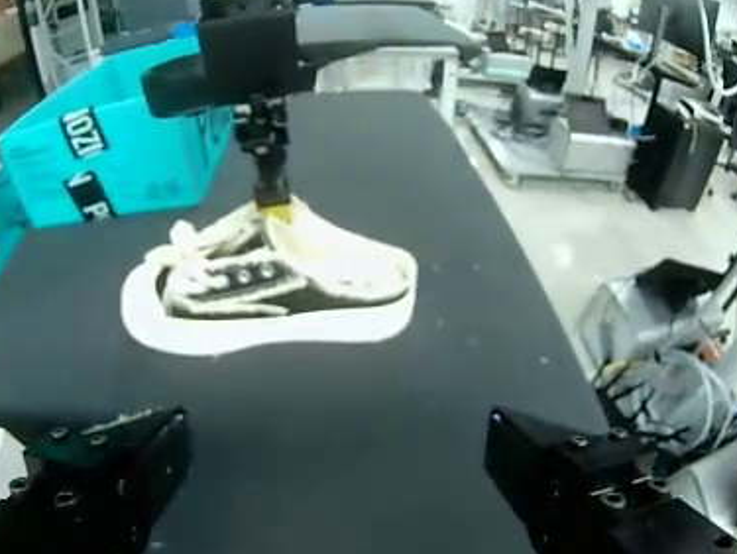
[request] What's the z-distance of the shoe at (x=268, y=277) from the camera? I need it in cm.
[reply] Close to 29.0 cm.
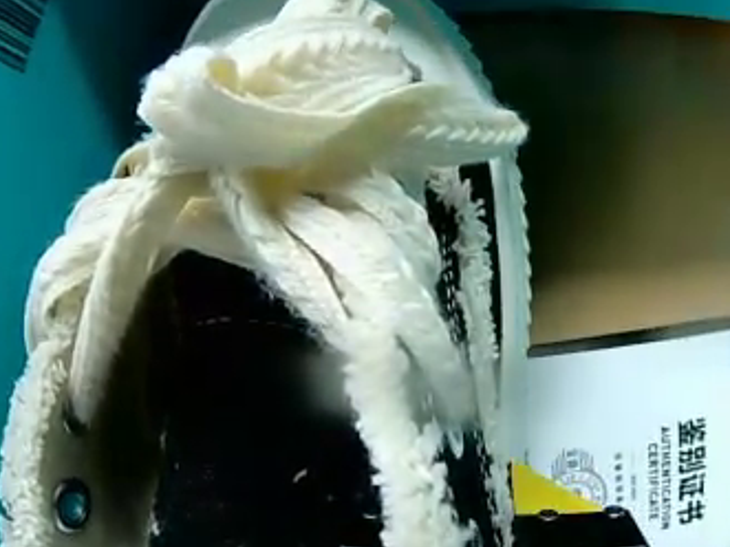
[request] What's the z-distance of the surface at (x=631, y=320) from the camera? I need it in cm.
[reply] Close to 15.0 cm.
